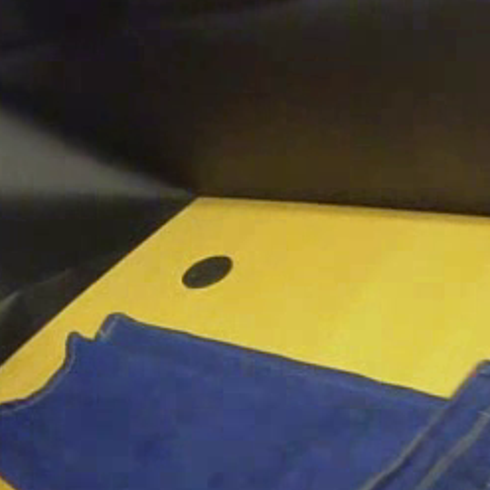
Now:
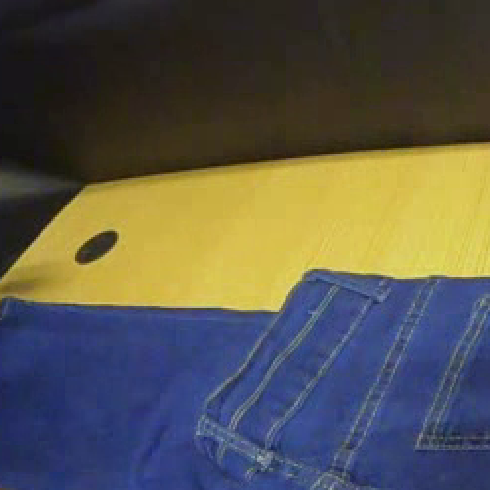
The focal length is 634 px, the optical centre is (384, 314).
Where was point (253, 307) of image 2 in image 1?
[397, 381]
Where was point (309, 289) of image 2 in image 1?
[481, 384]
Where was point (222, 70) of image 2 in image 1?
[398, 106]
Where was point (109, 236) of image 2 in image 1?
[224, 261]
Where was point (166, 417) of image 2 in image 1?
out of view
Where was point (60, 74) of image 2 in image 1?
[208, 77]
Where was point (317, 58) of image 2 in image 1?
out of view
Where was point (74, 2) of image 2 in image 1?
[244, 0]
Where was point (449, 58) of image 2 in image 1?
out of view
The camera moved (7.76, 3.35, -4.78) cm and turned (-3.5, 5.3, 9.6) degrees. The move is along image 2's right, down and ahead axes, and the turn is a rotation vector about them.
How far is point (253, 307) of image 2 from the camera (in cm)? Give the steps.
Same point in image 1: (397, 381)
Lens distortion: too large to triangulate
Depth ≈ 49.4 cm
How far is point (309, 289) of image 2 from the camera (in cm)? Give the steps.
Same point in image 1: (481, 384)
Lens distortion: too large to triangulate
Depth ≈ 42.4 cm
